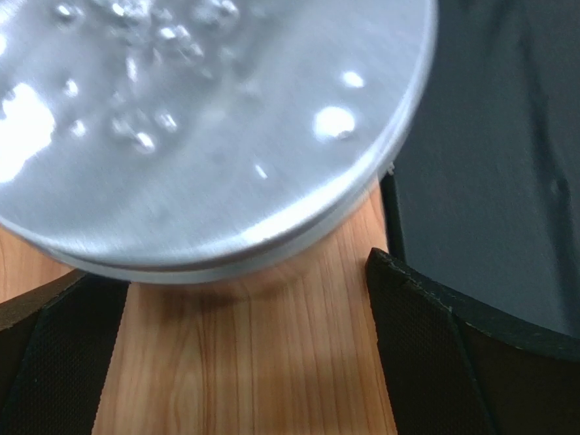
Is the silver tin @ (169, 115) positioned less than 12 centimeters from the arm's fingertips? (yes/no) yes
